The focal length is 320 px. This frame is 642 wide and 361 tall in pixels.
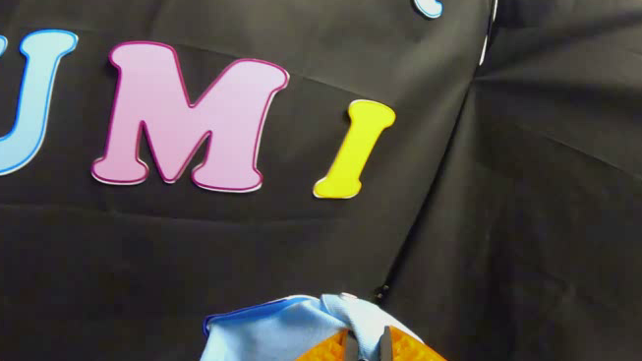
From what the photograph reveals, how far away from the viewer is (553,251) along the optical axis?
66.1cm

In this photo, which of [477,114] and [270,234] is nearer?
[270,234]

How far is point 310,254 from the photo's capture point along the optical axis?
862 millimetres

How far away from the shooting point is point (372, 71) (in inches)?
29.26

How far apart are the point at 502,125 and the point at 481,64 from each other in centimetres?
27.4

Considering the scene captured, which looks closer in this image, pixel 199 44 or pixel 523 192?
pixel 199 44

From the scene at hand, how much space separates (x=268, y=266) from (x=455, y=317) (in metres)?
0.603

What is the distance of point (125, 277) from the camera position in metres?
0.603

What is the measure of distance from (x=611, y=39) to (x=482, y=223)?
2.577 ft

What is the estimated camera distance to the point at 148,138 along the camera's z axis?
0.548m

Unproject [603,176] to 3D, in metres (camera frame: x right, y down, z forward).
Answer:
(0.697, -0.025, 0.579)

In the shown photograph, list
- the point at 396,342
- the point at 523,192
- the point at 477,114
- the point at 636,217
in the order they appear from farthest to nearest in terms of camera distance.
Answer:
the point at 477,114, the point at 523,192, the point at 636,217, the point at 396,342

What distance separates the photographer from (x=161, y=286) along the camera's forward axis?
65.9cm

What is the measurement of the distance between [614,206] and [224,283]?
1.010 metres

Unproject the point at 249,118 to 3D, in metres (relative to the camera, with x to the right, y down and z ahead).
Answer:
(-0.150, -0.145, 0.642)

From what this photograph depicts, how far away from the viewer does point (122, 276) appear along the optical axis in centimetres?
59.8

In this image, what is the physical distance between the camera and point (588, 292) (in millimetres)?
553
